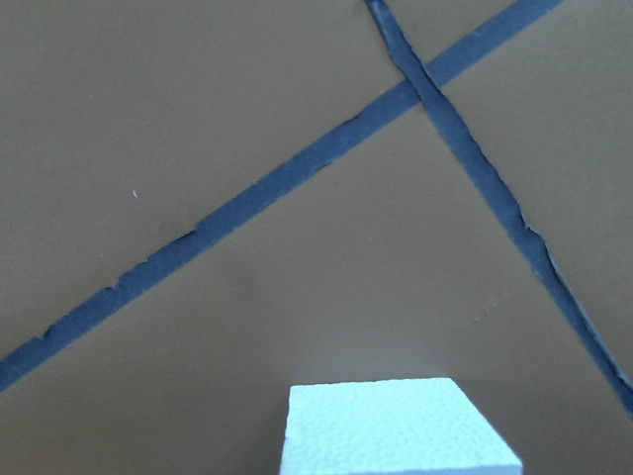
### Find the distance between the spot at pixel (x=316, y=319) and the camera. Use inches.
6.7

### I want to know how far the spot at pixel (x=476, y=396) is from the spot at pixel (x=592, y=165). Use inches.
3.8

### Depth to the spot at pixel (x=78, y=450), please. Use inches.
6.7

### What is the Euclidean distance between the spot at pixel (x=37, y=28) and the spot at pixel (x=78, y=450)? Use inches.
6.1

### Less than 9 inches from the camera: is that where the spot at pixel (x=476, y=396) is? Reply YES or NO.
YES

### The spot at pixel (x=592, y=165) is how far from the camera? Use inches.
6.6

